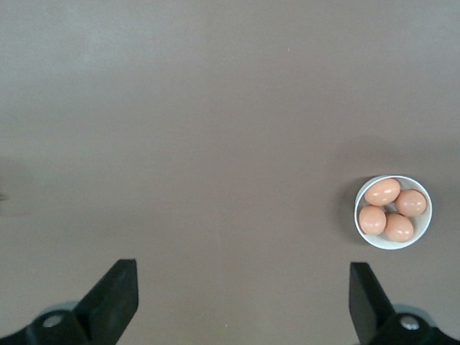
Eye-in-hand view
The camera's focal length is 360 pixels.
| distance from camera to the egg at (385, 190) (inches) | 21.6 |
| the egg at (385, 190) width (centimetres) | 3.6 |
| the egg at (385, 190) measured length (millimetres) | 59 |
